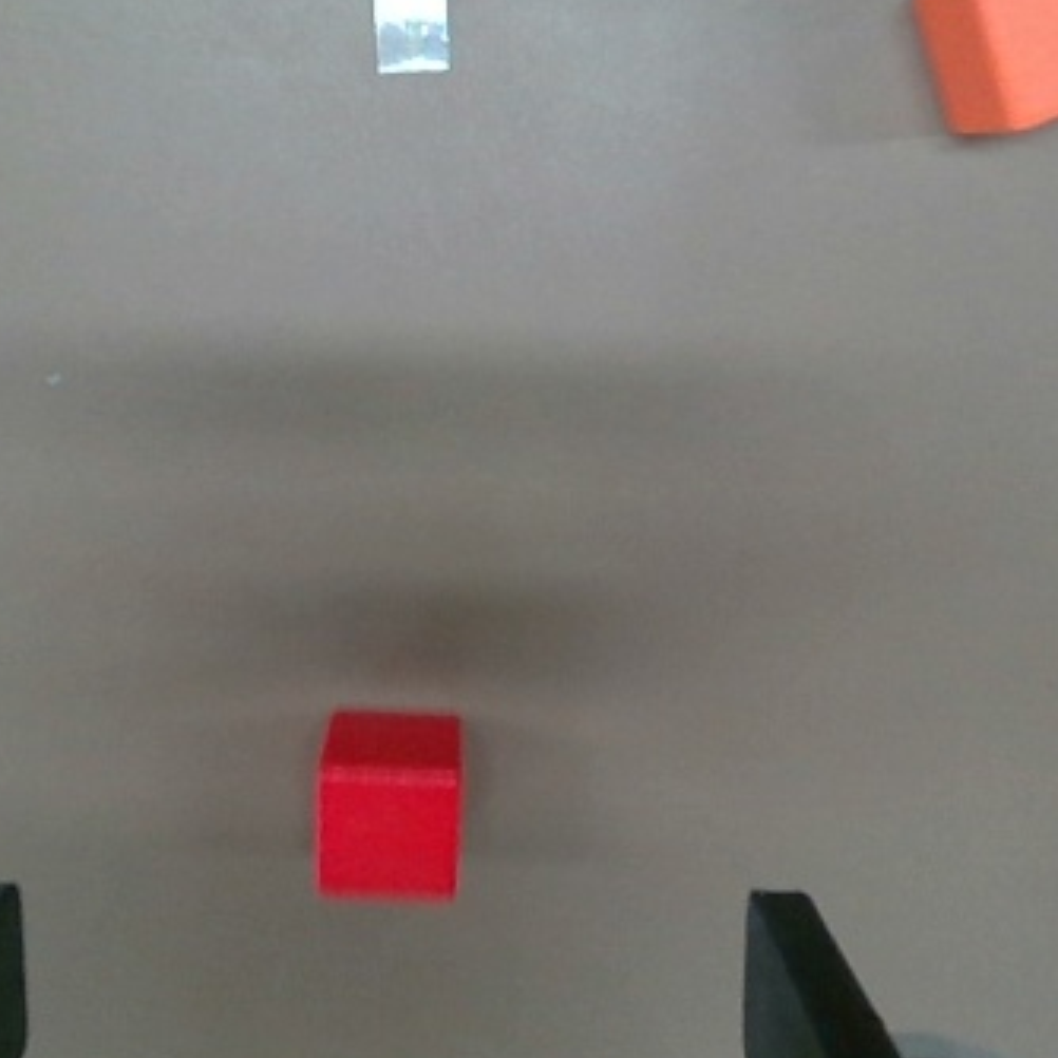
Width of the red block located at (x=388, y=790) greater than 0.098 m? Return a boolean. false
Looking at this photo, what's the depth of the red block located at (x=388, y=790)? approximately 41.5 cm
